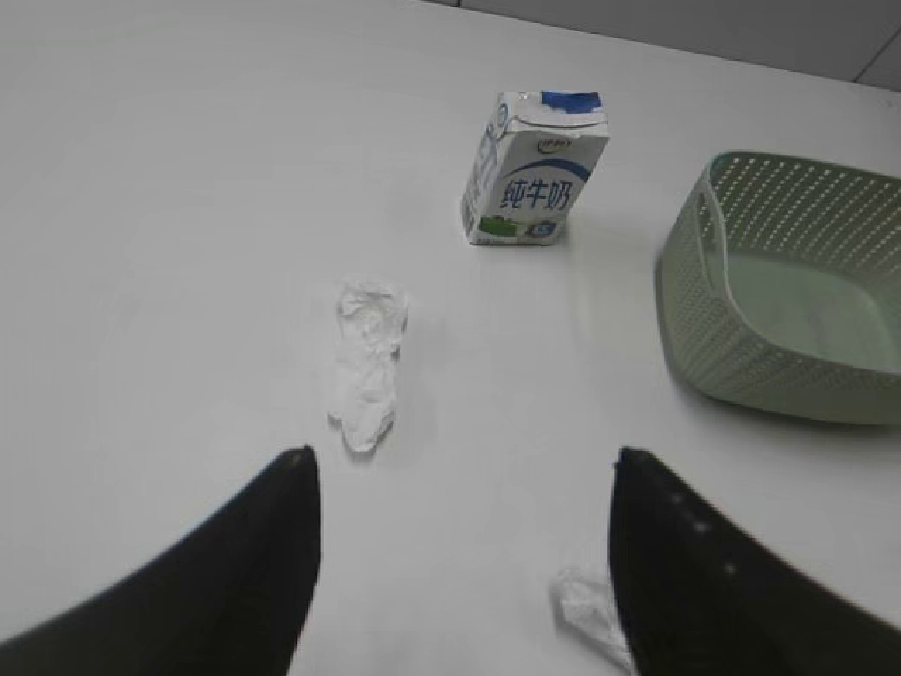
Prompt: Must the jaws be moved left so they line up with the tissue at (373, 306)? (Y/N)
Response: Y

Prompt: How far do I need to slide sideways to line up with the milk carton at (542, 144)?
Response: right: 5.0 centimetres

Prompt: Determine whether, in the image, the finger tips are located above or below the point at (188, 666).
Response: above

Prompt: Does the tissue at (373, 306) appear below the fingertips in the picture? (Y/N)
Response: N

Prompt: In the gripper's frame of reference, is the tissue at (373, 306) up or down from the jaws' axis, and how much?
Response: down: 6.7 centimetres

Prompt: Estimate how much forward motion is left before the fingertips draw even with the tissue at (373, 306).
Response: 27.6 centimetres

